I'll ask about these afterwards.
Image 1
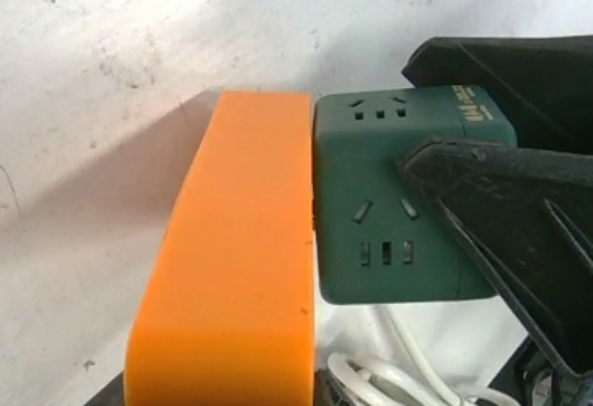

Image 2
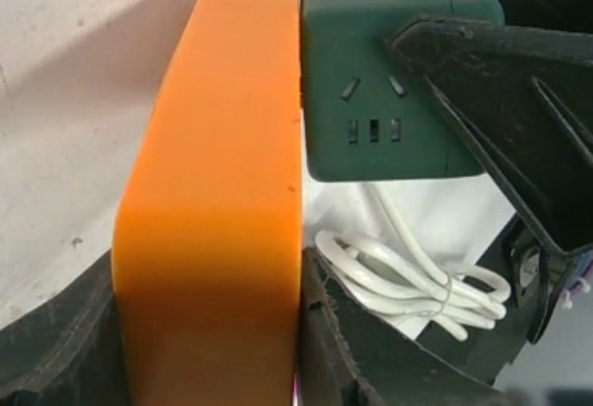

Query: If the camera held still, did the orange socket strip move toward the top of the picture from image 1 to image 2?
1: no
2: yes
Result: 2
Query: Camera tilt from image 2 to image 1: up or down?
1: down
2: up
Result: 2
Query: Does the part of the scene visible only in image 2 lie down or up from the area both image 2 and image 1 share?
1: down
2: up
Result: 1
